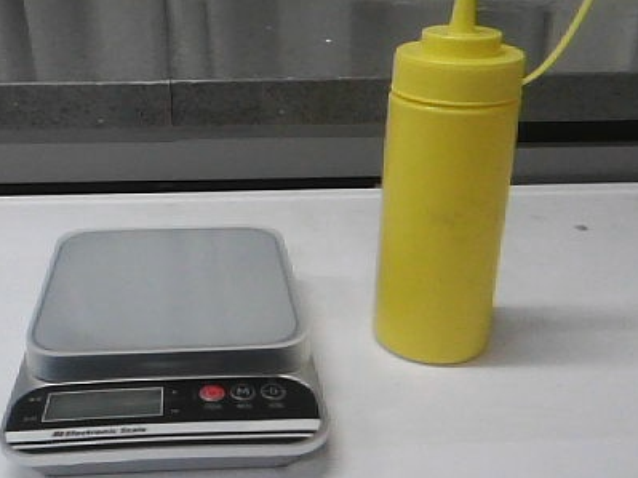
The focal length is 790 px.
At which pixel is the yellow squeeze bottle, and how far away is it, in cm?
(456, 93), 36.8 cm
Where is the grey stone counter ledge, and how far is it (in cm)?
(637, 58), 123.0 cm
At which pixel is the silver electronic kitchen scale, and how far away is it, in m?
(165, 373), 0.378 m
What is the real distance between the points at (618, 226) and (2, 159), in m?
0.488
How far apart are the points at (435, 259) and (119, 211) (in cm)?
29.8
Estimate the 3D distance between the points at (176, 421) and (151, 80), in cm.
35.4
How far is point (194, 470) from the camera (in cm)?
34.9
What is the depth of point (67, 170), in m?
0.670
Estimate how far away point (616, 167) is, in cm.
67.6
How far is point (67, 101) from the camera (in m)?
0.629
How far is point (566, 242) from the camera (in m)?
0.559
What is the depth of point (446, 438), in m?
0.367
